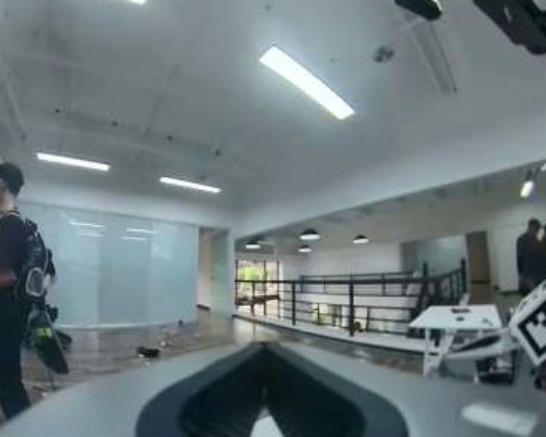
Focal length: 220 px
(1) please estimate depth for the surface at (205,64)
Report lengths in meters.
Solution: It's about 2.482 m away.
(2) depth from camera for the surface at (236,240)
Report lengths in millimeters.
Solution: 5540 mm.
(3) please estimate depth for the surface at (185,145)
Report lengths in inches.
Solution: 162.9 in or so.
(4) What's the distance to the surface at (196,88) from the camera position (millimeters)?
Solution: It's roughly 2844 mm from the lens.
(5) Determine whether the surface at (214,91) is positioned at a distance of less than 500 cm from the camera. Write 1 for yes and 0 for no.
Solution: 1
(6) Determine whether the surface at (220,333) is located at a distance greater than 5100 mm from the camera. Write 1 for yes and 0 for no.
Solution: 0
